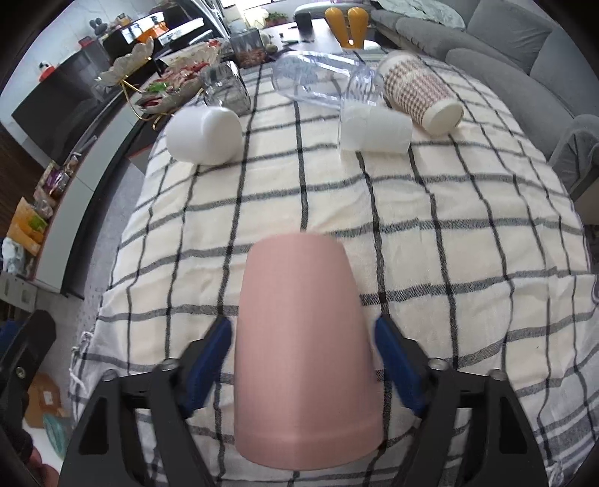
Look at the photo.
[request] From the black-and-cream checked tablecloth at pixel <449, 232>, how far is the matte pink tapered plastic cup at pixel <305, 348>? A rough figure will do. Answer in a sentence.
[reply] I'd say 6 in.
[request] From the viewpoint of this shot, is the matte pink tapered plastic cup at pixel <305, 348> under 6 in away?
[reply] Yes
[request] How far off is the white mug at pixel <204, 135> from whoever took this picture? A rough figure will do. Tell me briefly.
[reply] Maybe 7 in.
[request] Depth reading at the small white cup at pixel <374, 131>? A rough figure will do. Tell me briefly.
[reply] About 7 in from the camera.
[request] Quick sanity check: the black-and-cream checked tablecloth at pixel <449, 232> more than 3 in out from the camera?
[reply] Yes
